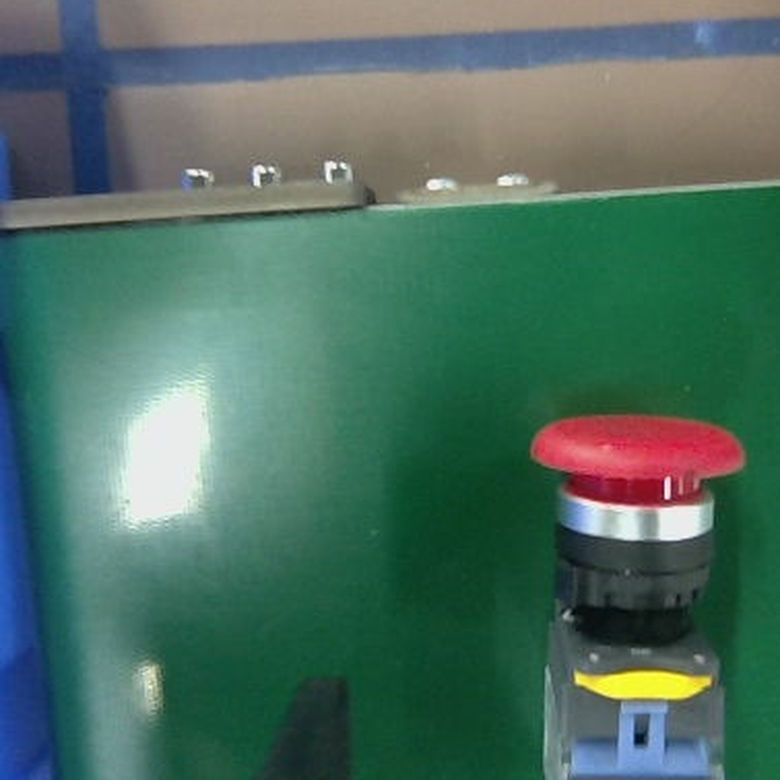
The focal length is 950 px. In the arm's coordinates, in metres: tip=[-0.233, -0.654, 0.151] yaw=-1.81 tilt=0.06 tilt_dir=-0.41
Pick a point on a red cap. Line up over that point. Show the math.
Red cap: at (622, 459)
Where the gripper would land: (564, 662)
Error right in the picture ≈ 0.012 m
Error up in the picture ≈ 0.040 m
Picture right, in the arm's axes = (cos(yaw), sin(yaw)) = (cos(-1.81), sin(-1.81)) = (-0.237, -0.972)
Picture up, in the arm's axes = (-sin(yaw), cos(yaw)) = (0.972, -0.237)
Move = error right × picture right + error up × picture up = 0.012 × (-0.237, -0.972) + 0.040 × (0.972, -0.237) = (0.036, -0.021) m
Goal = tip + move = (-0.233, -0.654) + (0.036, -0.021) = (-0.197, -0.675) m
Distance to move = √(0.036² + (-0.021)²) = 0.042 m
Lined up already (within 0.02 m)? 0.042 ≥ 0.02, so no
